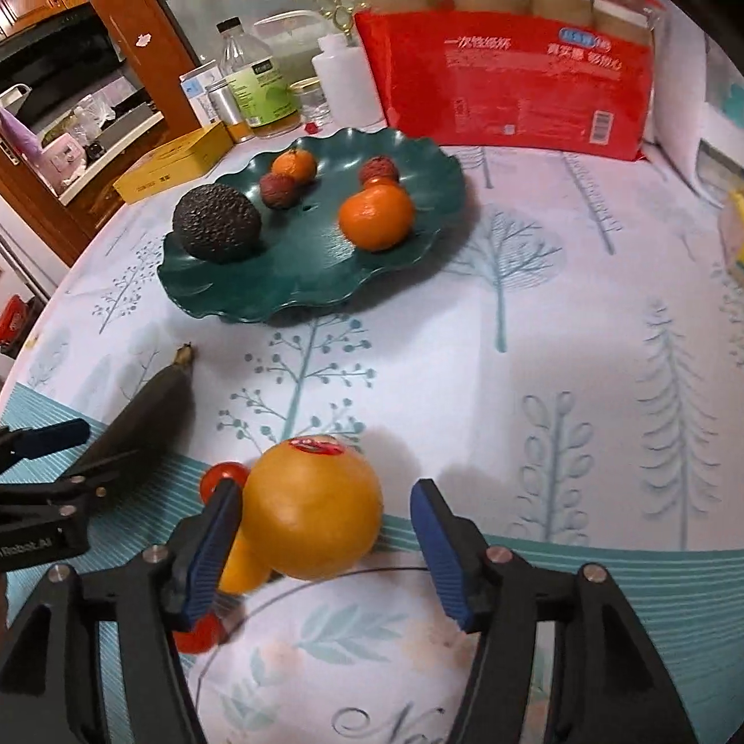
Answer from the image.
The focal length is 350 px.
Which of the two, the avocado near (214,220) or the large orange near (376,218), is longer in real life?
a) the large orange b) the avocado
b) the avocado
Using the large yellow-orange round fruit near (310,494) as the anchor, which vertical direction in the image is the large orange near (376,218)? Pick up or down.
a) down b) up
b) up
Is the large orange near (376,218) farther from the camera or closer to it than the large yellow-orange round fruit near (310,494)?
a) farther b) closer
a) farther
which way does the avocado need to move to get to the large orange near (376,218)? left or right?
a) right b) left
a) right
